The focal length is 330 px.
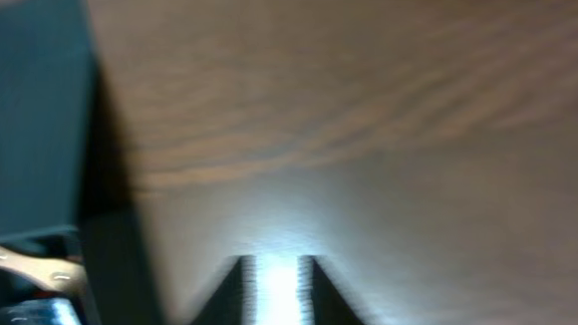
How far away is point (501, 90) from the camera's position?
0.257 m

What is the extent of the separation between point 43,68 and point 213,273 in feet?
0.935

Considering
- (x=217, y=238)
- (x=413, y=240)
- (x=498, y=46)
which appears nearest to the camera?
(x=498, y=46)

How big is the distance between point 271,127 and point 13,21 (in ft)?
1.014

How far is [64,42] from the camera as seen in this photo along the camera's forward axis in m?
0.327

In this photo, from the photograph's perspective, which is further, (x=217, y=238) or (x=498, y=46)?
(x=217, y=238)

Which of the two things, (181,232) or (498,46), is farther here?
(181,232)

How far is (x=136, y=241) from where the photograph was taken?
330mm

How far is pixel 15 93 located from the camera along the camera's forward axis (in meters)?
0.339

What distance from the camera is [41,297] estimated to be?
0.351 m

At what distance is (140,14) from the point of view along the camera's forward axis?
0.308 m

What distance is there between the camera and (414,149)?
275 mm

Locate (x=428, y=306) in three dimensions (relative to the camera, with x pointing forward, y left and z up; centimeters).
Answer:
(29.0, -12.3, -12.7)

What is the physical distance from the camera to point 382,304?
0.299 metres

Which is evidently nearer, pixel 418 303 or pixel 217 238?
pixel 418 303

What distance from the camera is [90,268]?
26.8 centimetres

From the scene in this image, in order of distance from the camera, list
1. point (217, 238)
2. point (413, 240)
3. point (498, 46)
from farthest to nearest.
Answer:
1. point (217, 238)
2. point (413, 240)
3. point (498, 46)

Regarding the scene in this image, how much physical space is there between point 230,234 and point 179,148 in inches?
3.89

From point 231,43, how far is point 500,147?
24.2 centimetres

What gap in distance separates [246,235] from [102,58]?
0.231 meters

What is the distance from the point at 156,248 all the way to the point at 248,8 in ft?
0.844

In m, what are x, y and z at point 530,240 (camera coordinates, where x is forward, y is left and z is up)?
(0.267, -0.193, -0.062)

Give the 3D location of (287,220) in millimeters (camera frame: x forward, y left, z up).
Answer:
(306, 2, -54)
